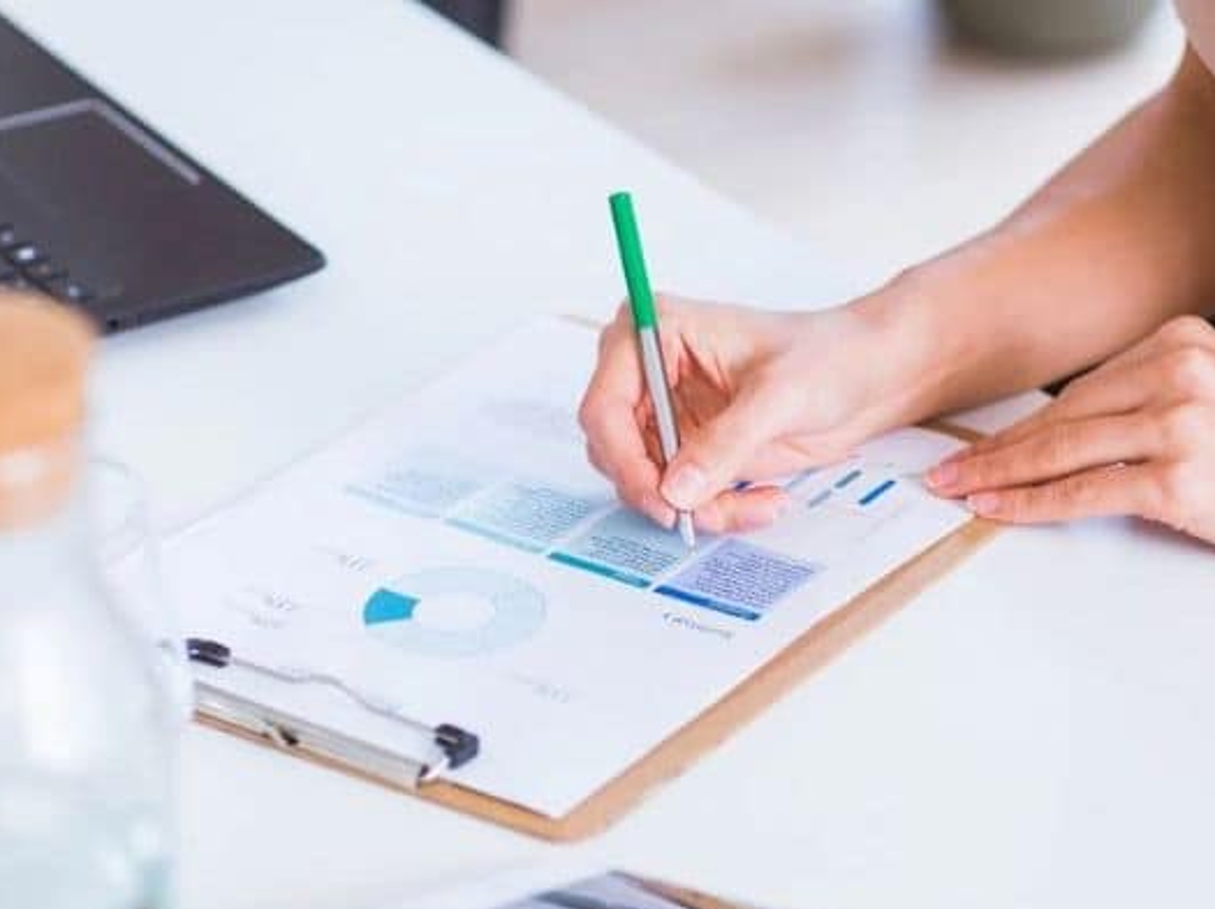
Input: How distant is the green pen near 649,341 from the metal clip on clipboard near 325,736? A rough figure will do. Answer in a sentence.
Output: My estimate is 0.2 meters.
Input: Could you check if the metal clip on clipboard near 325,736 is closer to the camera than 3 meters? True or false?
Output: True
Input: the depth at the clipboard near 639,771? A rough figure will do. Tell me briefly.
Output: 1.4 meters.
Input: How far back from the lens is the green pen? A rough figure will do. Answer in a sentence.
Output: The camera is 1.5 meters from the green pen.
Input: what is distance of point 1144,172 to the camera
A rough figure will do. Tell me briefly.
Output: About 1.8 meters.
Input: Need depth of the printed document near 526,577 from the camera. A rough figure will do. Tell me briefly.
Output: 1.5 meters or so.
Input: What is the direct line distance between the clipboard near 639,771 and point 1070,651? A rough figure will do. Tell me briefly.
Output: Best guess: 0.2 meters.
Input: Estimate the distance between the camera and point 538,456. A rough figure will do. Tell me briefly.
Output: 1.6 meters or so.
